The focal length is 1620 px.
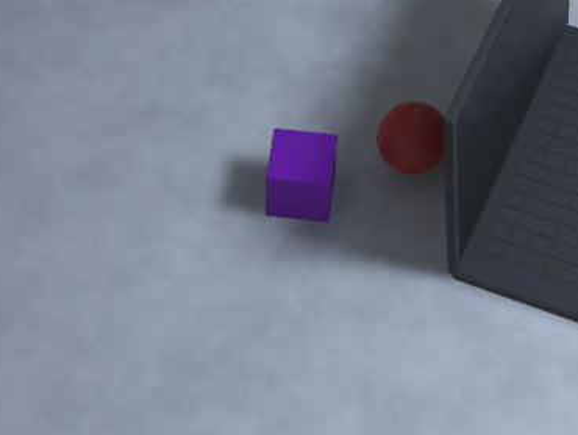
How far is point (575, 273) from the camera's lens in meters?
1.437

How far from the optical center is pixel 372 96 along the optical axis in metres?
1.573

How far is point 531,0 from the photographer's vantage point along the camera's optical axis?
1.432 metres

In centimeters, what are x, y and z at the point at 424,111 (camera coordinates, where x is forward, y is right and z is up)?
(148.2, 12.3, 9.6)

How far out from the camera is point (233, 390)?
1378mm

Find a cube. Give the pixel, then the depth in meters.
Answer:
(300, 174), 1.443 meters

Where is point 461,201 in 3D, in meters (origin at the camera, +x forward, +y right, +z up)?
(1.381, 0.146, 0.014)

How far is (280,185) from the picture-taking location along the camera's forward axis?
1.447 meters

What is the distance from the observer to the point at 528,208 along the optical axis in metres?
1.478

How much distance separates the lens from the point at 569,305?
1.418 metres

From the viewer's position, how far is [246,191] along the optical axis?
150.3cm
